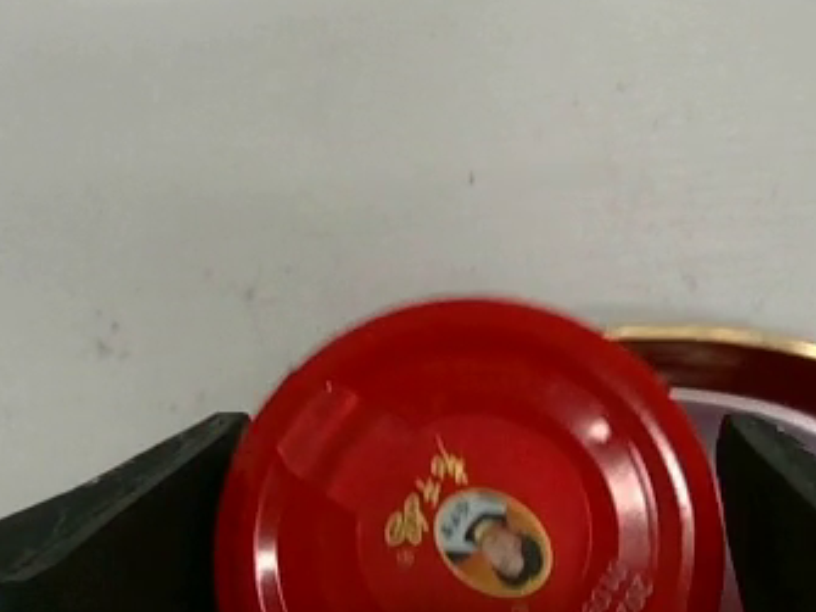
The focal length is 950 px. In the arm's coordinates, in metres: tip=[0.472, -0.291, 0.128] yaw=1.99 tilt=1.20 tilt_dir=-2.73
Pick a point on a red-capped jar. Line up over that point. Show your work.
Red-capped jar: pixel (473, 549)
Going straight down, the gripper lands at: (483, 436)
Gap right in the picture ≈ -0.001 m
Gap up in the picture ≈ -0.019 m
Picture right, in the arm's axes = (cos(yaw), sin(yaw)) = (cos(1.99), sin(1.99)) = (-0.407, 0.913)
Picture up, in the arm's axes = (-sin(yaw), cos(yaw)) = (-0.913, -0.407)
Move = gap right * picture right + gap up * picture up = -0.001 * (-0.407, 0.913) + (-0.019) * (-0.913, -0.407) = (0.018, 0.007) m
Goal = tip + move = (0.472, -0.291) + (0.018, 0.007) = (0.490, -0.284) m
Length of the move = sqrt(0.018^2 + 0.007^2) = 0.019 m
Lined up to begin with (within 0.02 m)? 0.019 < 0.02, so yes
